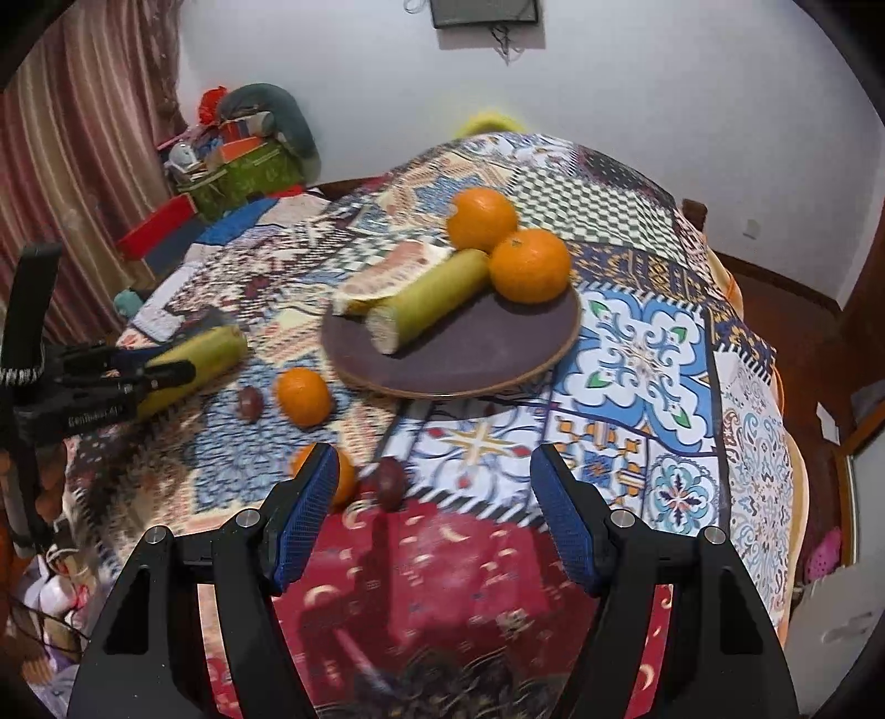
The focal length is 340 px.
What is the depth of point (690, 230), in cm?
40.1
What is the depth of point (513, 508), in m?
0.15
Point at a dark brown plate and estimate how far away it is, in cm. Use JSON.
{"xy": [493, 345], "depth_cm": 22.4}
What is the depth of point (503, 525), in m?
0.15
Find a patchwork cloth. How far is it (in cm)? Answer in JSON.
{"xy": [659, 410], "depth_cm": 19.3}
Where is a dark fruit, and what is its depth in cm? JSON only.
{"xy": [250, 400], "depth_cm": 21.2}
